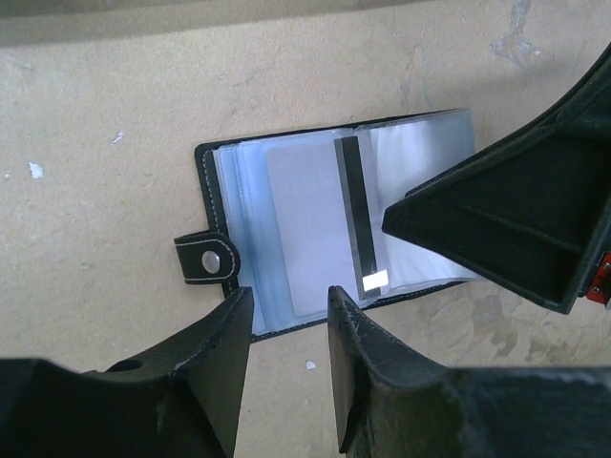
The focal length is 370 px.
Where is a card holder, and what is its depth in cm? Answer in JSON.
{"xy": [298, 200], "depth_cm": 18.4}
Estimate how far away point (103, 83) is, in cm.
16.5
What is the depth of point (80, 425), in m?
0.04
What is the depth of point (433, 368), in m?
0.07
